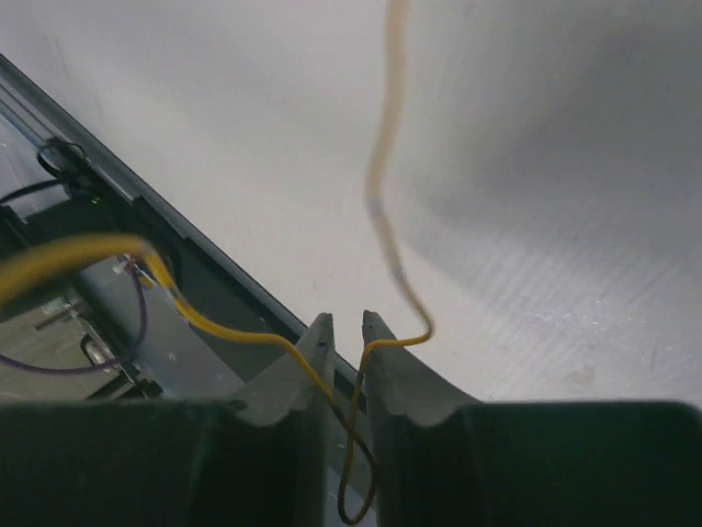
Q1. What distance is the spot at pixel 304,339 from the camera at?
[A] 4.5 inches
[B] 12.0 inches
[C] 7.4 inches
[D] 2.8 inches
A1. [A] 4.5 inches

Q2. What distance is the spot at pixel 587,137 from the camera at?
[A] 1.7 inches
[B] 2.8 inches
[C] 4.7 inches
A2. [C] 4.7 inches

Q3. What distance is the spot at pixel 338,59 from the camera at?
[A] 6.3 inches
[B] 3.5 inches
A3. [A] 6.3 inches

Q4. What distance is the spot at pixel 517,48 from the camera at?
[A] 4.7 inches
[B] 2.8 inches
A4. [A] 4.7 inches

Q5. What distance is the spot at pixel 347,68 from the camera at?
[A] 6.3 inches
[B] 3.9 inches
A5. [A] 6.3 inches

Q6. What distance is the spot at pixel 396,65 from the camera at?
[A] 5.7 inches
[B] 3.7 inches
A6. [A] 5.7 inches

